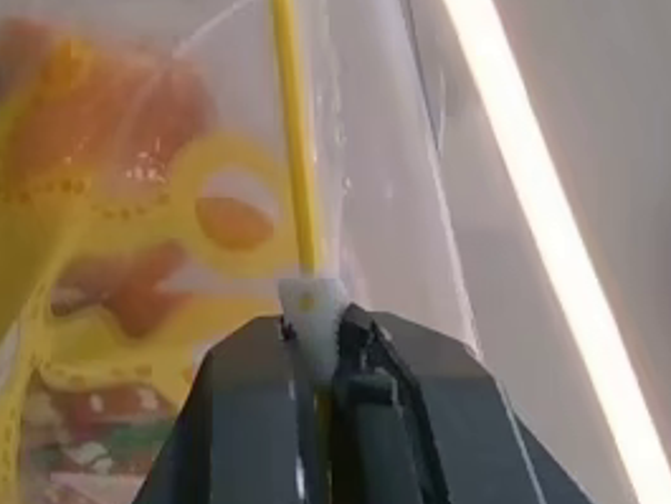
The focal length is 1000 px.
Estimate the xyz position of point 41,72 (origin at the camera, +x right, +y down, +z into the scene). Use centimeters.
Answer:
(-4.6, -2.8, 15.0)

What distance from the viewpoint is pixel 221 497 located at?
2.61 inches

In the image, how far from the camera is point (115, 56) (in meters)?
0.155

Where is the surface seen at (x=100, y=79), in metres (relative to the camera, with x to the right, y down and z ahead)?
(-0.037, -0.027, 0.151)

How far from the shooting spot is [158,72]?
0.523ft

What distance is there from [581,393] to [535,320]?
35 millimetres

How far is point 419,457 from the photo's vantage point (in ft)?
0.240

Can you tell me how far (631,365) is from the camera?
0.387 metres

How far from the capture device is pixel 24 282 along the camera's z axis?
0.138 metres

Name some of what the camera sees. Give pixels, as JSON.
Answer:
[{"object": "bag", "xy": [105, 8]}]

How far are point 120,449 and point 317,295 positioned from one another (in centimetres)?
6.8

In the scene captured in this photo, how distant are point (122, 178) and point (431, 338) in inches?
2.96

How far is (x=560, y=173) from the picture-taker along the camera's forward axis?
0.375 metres

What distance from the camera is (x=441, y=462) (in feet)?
0.230
